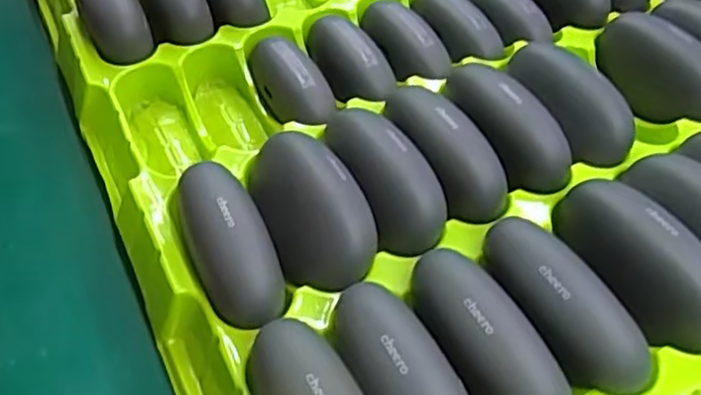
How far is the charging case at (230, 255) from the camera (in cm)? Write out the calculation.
Edge pixels: (196, 164), (261, 326)
Real size ≈ 6.1 cm
Size in pixels = √((261 − 196)² + (326 − 164)²) = 175 px
Focal length ≈ 700 px
Distance from the camera = focal length × real size ÷ size in pixels = 700 × 6.1 ÷ 175 = 24.4 cm
